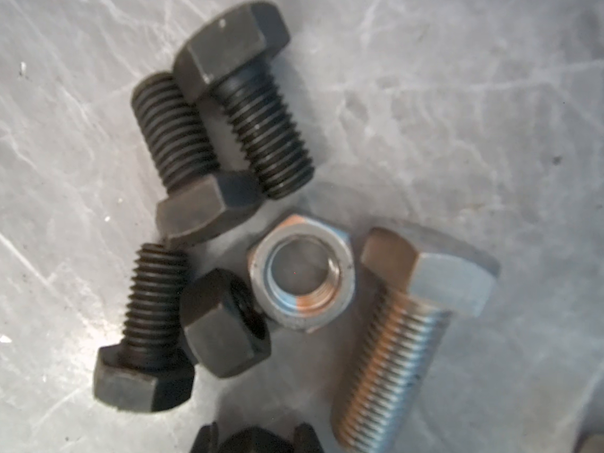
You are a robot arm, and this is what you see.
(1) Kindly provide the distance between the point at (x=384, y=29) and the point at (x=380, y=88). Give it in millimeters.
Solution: 12
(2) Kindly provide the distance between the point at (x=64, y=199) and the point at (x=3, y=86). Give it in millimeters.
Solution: 30
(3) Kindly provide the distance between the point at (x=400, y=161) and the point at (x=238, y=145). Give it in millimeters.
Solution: 39
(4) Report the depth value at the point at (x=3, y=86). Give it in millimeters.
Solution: 83
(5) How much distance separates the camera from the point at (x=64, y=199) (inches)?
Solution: 3.4
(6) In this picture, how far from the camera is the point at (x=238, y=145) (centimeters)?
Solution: 8.5
